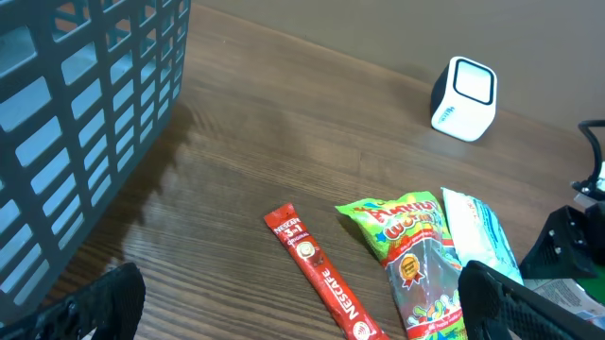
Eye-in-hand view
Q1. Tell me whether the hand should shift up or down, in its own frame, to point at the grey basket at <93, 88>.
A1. up

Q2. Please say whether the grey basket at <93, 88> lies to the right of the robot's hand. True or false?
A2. False

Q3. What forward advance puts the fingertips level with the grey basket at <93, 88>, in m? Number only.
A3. 0.110

